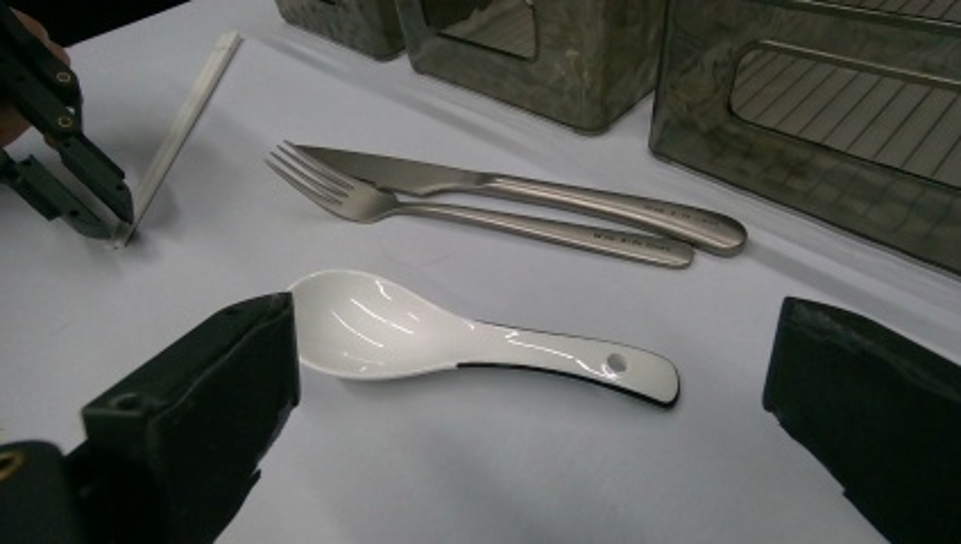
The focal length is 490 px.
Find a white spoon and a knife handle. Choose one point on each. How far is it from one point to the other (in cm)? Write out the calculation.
White spoon: at (375, 334), depth ≈ 17.6 cm
Knife handle: at (690, 223), depth ≈ 19.2 cm
Offset in the image plane ≈ 12.7 cm
Depth offset = 19.2 - 17.6 = 1.6 cm
Straight-line distance = √(offset in the image plane² + depth offset²) = √(12.7² + 1.6²) = 12.8 cm
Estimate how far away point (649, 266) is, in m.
0.186
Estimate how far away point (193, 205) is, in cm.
26.0
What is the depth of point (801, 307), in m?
0.076
